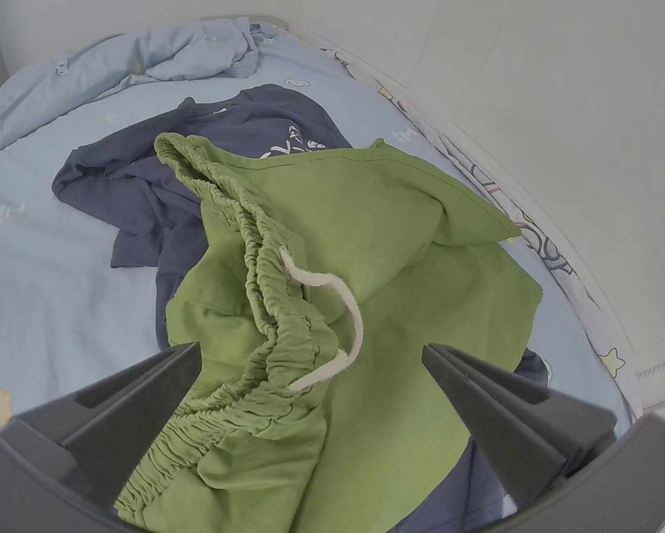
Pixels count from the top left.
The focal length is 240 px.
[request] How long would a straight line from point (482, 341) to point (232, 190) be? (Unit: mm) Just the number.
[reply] 210
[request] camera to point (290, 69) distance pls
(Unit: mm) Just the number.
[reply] 440
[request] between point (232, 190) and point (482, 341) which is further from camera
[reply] point (482, 341)
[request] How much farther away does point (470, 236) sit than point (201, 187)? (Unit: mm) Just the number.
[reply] 102
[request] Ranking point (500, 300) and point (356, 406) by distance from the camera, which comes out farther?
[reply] point (500, 300)
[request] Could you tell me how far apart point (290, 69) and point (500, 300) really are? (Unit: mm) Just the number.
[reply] 589
